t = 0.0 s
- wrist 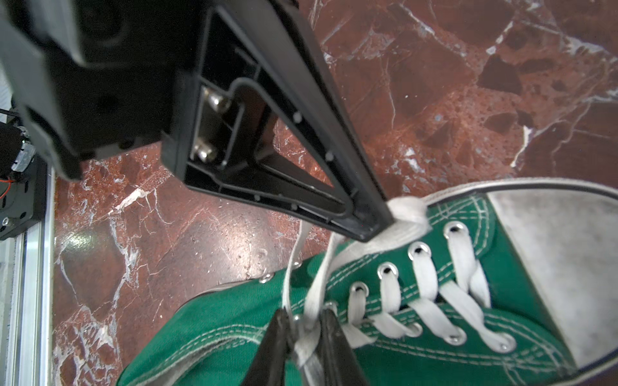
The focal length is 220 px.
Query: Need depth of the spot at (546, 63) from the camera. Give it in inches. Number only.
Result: 5.6
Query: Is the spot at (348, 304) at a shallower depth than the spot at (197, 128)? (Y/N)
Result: N
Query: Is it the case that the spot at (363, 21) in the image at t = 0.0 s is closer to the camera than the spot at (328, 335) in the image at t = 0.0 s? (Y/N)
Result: N
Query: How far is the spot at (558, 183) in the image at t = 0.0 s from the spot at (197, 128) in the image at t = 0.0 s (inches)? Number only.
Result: 6.1
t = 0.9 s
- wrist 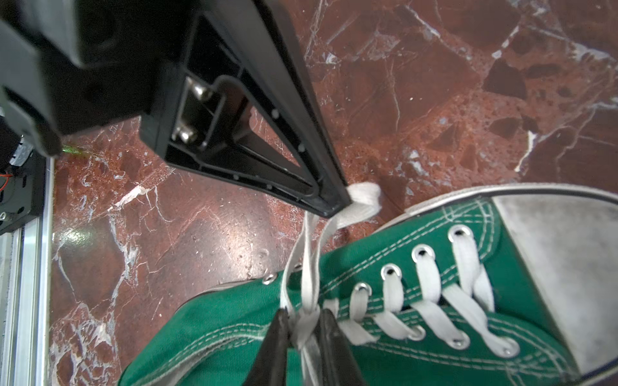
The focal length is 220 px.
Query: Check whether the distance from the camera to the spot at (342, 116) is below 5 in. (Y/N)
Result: N
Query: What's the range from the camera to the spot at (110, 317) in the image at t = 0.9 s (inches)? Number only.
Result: 7.6
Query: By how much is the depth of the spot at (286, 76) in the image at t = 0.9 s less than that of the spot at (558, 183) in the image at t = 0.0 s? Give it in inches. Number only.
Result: 1.0
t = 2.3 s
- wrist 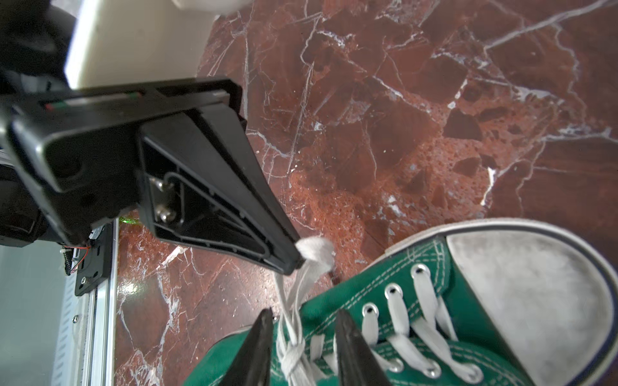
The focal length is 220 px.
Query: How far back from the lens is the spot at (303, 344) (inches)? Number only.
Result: 4.6
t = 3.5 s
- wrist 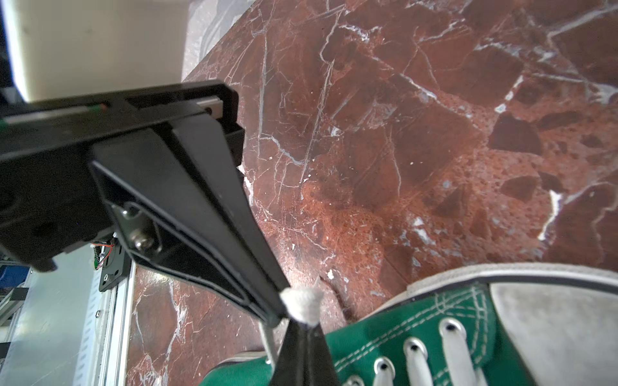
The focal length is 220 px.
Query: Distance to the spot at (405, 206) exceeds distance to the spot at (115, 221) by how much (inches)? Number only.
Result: 2.8
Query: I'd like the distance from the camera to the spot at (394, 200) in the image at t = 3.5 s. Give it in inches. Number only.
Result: 6.4
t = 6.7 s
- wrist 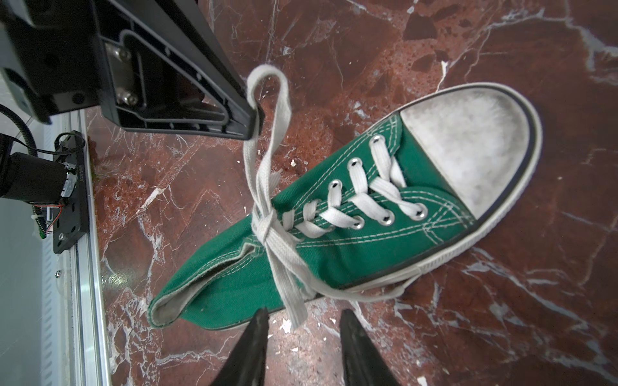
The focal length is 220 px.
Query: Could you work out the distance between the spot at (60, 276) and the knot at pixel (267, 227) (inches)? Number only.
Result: 15.3
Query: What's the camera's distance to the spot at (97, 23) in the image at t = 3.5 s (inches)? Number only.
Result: 2.7
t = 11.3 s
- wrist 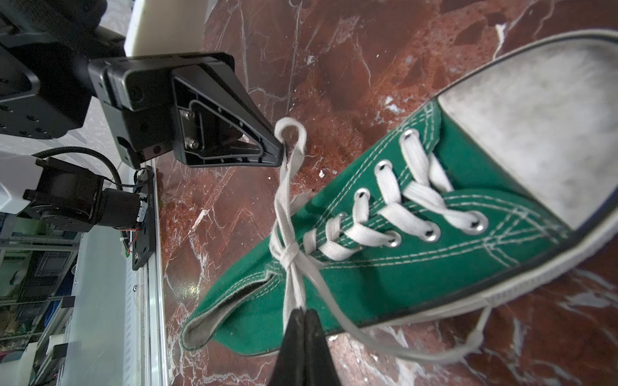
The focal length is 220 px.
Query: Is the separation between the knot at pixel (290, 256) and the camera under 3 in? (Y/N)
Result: N
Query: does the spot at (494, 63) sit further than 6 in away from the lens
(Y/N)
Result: N
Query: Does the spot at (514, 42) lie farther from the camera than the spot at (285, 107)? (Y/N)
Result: N
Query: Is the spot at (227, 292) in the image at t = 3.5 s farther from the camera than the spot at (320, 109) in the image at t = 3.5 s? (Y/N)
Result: N
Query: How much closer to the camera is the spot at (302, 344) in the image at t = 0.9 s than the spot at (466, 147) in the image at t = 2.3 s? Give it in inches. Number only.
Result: 3.3
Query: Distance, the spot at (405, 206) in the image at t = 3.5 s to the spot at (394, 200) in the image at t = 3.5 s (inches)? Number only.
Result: 0.3
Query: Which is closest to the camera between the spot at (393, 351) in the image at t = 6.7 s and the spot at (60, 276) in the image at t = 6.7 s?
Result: spot at (393, 351) in the image at t = 6.7 s
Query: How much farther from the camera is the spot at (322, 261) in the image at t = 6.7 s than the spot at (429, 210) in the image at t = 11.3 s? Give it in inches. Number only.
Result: 1.9
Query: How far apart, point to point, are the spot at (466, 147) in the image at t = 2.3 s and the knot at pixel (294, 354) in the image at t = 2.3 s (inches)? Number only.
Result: 7.1
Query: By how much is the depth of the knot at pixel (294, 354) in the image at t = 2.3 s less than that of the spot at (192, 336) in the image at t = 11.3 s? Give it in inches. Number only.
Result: 1.3
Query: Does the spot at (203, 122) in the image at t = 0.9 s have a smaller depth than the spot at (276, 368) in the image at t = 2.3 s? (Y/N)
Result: Y
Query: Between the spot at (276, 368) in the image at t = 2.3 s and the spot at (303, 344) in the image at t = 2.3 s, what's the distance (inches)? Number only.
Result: 1.0
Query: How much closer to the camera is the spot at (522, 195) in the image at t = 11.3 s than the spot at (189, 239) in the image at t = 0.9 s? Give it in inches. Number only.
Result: 4.3
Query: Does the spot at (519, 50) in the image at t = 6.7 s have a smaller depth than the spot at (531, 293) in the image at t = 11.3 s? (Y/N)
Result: N
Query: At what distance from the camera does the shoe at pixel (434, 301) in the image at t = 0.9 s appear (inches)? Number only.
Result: 3.8
